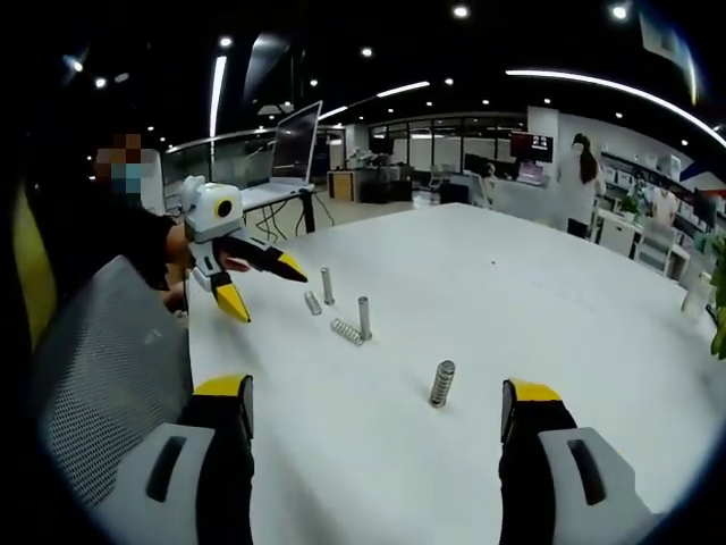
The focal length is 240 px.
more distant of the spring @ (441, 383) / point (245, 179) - point (245, 179)
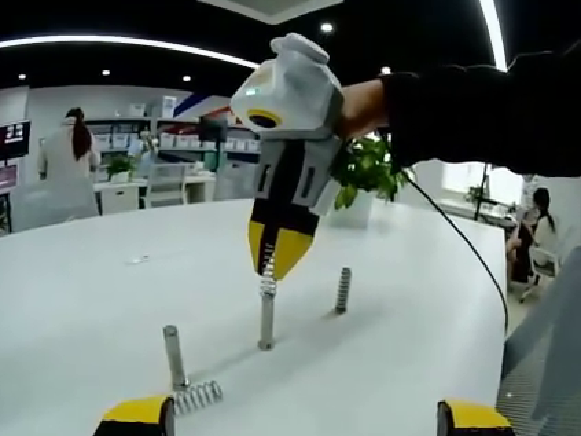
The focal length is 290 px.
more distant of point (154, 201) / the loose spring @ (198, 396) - point (154, 201)
